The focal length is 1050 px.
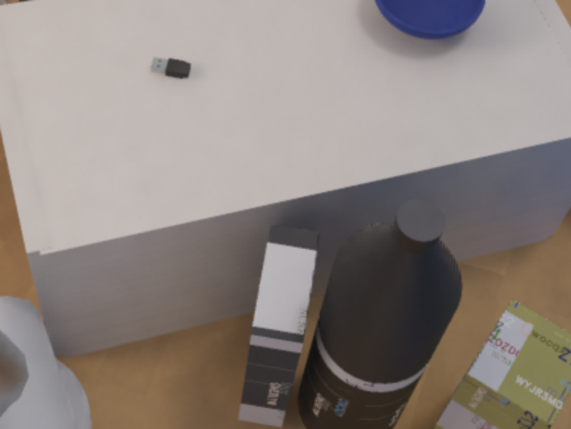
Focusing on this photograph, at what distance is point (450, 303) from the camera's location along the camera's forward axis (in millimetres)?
685

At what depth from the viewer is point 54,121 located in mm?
796

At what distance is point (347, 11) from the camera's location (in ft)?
2.886

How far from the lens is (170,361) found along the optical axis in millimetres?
906

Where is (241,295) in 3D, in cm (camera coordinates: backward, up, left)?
(-89.9, -6.9, 3.8)

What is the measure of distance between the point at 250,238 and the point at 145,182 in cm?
9.6

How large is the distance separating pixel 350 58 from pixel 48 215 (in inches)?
10.85

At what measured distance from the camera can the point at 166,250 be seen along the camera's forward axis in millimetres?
789

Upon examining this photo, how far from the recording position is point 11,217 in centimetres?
96.3

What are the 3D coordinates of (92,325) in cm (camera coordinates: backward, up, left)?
(-86.1, -9.1, 15.7)

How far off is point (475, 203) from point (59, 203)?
346 millimetres

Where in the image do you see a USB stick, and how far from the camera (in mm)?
[171, 67], 823 mm

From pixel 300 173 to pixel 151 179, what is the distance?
111 millimetres

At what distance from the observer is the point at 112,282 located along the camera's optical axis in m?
0.806

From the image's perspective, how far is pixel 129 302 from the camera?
0.844 metres
